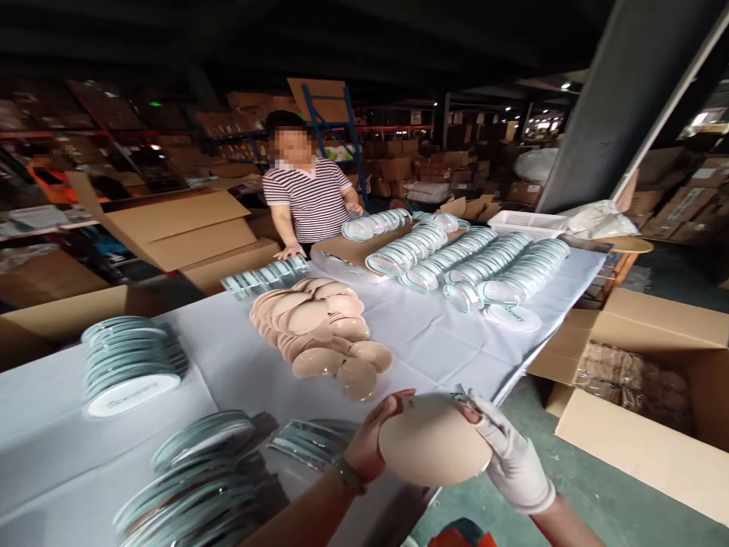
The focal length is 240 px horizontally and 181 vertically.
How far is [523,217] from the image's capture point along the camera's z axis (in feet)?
4.648

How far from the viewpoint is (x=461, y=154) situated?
379.4cm

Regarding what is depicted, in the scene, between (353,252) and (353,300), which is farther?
(353,252)

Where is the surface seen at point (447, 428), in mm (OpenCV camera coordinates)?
(105, 260, 289)

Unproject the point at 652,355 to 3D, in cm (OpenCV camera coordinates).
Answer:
(180.5, 68.4, 125.4)

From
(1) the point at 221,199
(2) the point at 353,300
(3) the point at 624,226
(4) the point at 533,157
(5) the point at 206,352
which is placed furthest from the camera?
(4) the point at 533,157

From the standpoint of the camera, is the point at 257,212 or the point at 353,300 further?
the point at 257,212

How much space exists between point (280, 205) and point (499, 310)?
1276 millimetres

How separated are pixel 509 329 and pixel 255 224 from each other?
2.785 m

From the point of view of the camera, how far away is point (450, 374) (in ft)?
2.095

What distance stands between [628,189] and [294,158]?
1.896 metres

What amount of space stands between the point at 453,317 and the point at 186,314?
3.640 ft

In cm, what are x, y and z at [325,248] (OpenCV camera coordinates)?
(-19.0, -16.9, 128.0)

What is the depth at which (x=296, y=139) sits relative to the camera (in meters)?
1.141

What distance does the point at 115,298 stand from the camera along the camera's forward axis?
184.2 centimetres

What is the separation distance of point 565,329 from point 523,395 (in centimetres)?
55.9

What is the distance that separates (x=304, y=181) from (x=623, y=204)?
194.4 cm

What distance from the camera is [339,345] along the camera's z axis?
0.754 meters

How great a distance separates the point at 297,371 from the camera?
0.715 m

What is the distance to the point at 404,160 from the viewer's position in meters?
4.164

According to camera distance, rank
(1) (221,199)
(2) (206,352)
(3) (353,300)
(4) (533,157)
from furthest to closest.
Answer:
1. (4) (533,157)
2. (1) (221,199)
3. (2) (206,352)
4. (3) (353,300)

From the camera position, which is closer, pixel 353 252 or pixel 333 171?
pixel 353 252

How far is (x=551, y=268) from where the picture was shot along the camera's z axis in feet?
2.869
